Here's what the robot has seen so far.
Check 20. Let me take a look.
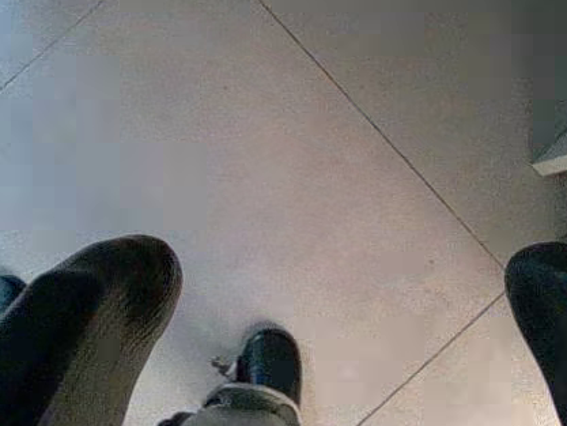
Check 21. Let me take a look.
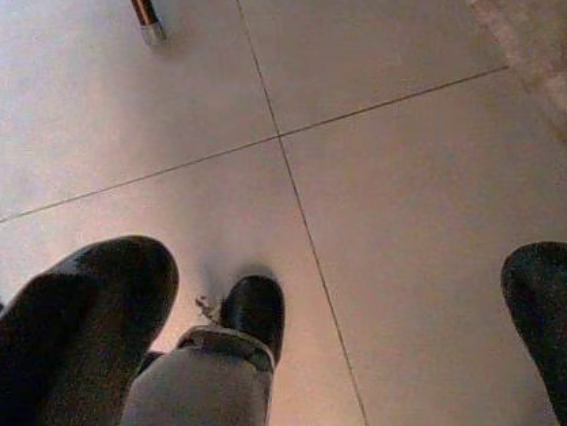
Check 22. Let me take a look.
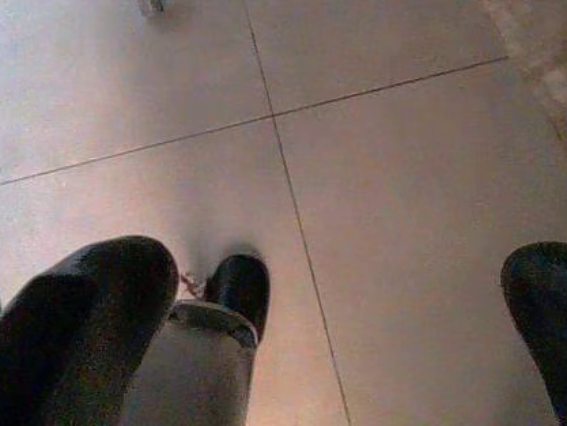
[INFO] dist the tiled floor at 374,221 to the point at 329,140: 104mm.
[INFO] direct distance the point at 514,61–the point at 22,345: 672mm.
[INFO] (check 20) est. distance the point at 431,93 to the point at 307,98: 142mm.
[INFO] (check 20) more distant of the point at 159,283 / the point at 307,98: The point at 307,98.
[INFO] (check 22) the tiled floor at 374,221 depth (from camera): 619mm.
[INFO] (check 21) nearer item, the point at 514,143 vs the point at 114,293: The point at 114,293.
